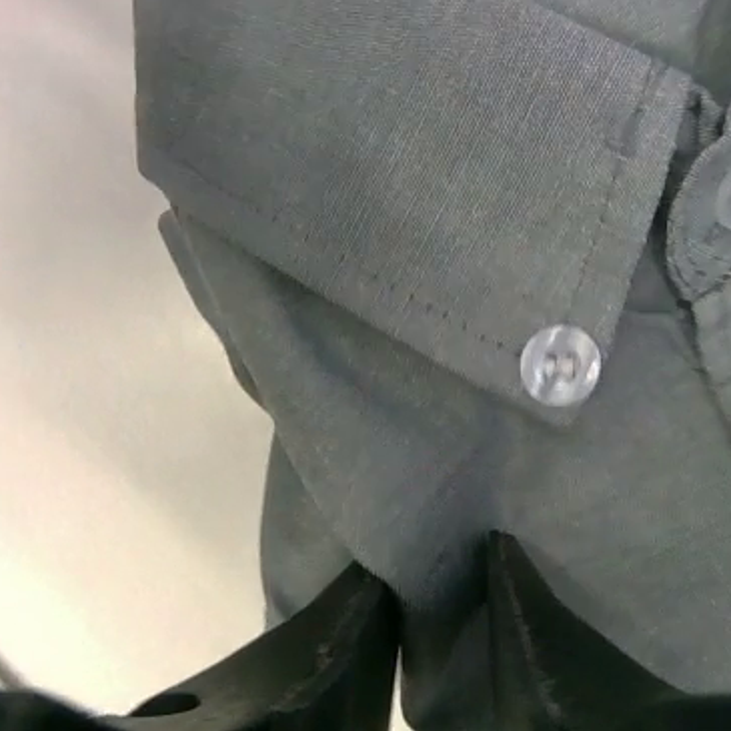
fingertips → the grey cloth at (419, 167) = 2.7 inches.
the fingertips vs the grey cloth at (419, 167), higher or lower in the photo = Lower.
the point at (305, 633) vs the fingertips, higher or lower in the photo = Lower.
